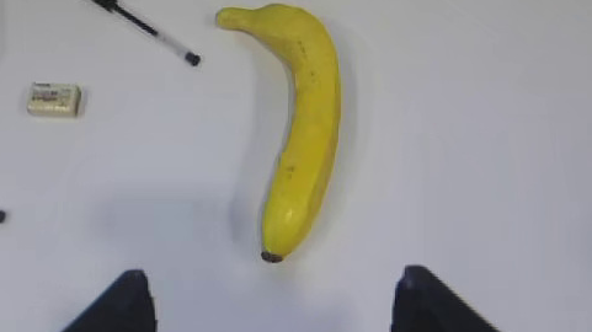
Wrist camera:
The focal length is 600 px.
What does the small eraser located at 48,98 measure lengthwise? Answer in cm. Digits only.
3.5

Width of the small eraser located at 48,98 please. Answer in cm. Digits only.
2.3

